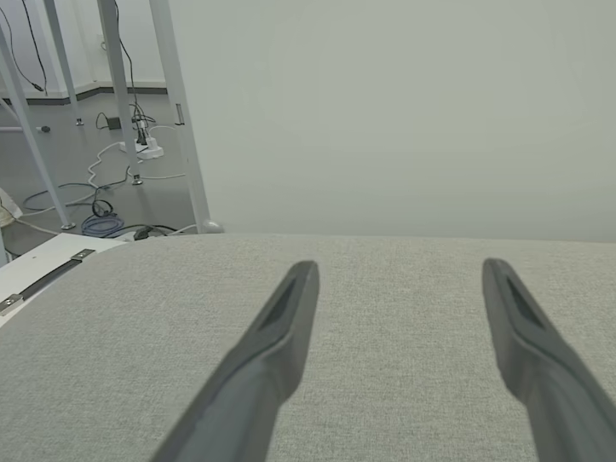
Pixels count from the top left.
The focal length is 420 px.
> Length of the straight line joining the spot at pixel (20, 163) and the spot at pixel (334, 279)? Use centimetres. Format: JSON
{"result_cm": 211.3}
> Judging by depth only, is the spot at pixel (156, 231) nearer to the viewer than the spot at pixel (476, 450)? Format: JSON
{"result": false}
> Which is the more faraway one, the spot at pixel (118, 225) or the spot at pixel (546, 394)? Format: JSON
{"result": "spot at pixel (118, 225)"}
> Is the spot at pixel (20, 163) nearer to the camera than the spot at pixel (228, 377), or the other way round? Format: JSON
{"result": "spot at pixel (228, 377)"}
